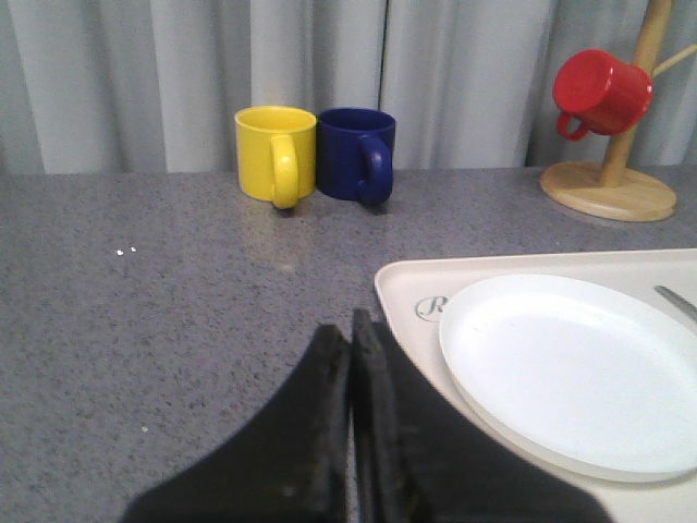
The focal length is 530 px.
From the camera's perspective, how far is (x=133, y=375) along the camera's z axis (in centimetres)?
35.2

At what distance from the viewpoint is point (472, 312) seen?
1.363 feet

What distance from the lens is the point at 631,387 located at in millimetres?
356

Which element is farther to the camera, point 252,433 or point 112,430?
point 112,430

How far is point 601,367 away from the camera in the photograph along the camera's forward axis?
373 millimetres

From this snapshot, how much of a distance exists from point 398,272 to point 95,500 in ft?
0.904

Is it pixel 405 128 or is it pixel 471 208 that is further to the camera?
pixel 405 128

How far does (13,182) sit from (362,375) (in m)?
0.636

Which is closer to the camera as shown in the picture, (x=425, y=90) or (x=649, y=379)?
(x=649, y=379)

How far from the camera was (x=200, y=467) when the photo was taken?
0.065 metres

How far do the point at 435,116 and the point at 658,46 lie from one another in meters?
0.244

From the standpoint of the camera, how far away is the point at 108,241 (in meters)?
0.501

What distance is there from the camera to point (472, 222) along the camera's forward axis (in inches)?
22.33

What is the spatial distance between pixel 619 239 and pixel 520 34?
26.0 cm

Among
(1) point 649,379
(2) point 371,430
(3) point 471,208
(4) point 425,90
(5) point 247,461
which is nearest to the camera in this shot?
(5) point 247,461

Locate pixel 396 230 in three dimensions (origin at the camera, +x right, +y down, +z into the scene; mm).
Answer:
(49, -7, 545)

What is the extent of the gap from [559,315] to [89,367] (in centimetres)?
34.5

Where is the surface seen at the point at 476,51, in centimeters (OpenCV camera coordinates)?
(14.9, -21.8, 63.2)

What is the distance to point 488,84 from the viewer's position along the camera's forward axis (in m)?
0.652

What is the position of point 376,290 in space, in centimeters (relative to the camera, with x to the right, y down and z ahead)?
(2.2, 4.5, 44.8)

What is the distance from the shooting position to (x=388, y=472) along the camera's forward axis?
76 millimetres

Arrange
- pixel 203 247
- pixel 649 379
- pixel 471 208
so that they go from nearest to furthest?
pixel 649 379 → pixel 203 247 → pixel 471 208

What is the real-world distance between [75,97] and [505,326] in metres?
0.515
